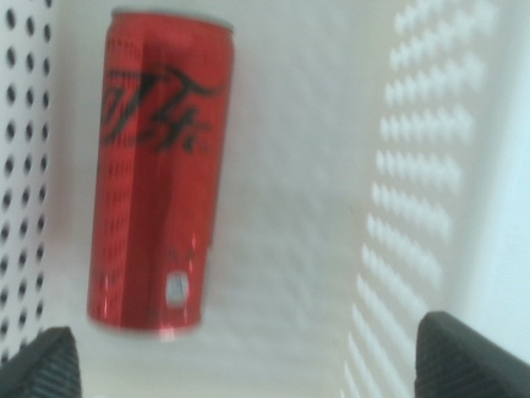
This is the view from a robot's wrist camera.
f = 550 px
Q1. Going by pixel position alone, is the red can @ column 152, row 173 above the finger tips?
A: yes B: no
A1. A

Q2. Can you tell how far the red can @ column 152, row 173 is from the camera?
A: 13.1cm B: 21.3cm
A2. B

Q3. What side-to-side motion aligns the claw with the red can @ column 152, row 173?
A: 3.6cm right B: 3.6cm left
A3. B

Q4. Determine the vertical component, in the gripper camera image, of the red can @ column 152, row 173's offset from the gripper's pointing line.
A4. 0.9cm up

